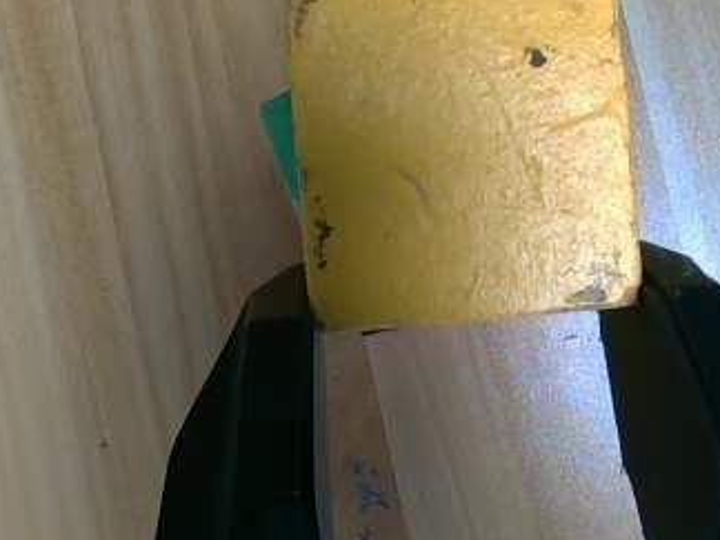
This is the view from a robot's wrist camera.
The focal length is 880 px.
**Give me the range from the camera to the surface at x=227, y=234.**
About 22.6 centimetres.

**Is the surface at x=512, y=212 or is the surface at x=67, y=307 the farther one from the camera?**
The surface at x=67, y=307 is deeper.

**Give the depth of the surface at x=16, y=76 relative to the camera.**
23.2 centimetres, roughly.

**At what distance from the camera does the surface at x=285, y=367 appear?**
Depth: 9.5 centimetres.

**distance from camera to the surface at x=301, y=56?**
That's 9.8 centimetres.

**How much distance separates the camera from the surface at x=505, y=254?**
Roughly 9.8 centimetres from the viewpoint.

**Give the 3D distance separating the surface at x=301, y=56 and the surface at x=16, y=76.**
Roughly 16.2 centimetres.

